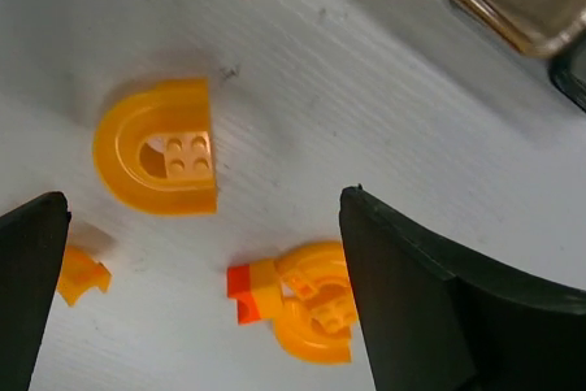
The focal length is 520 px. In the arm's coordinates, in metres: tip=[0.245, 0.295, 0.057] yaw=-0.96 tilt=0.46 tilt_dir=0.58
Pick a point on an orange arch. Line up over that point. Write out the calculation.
Orange arch: at (160, 145)
Going straight down, the gripper lands at: (204, 163)
Error right in the picture ≈ -0.015 m
Error up in the picture ≈ 0.005 m
Picture right, in the arm's axes = (cos(yaw), sin(yaw)) = (cos(-0.96), sin(-0.96)) = (0.574, -0.819)
Picture up, in the arm's axes = (-sin(yaw), cos(yaw)) = (0.819, 0.574)
Move = error right * picture right + error up * picture up = -0.015 * (0.574, -0.819) + 0.005 * (0.819, 0.574) = (-0.005, 0.015) m
Goal = tip + move = (0.245, 0.295) + (-0.005, 0.015) = (0.240, 0.310) m
Length of the move = sqrt((-0.005)^2 + 0.015^2) = 0.016 m
Lined up before the move (within 0.02 m)? 0.016 < 0.02, so yes
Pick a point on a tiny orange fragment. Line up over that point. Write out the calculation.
Tiny orange fragment: at (82, 274)
Going straight down, the gripper lands at: (204, 163)
Error right in the picture ≈ -0.046 m
Error up in the picture ≈ -0.043 m
Picture right, in the arm's axes = (cos(yaw), sin(yaw)) = (cos(-0.96), sin(-0.96)) = (0.574, -0.819)
Picture up, in the arm's axes = (-sin(yaw), cos(yaw)) = (0.819, 0.574)
Move = error right * picture right + error up * picture up = -0.046 * (0.574, -0.819) + (-0.043) * (0.819, 0.574) = (-0.062, 0.013) m
Goal = tip + move = (0.245, 0.295) + (-0.062, 0.013) = (0.183, 0.308) m
Length of the move = sqrt((-0.062)^2 + 0.013^2) = 0.063 m
Lined up before the move (within 0.02 m)? 0.063 >= 0.02, so no
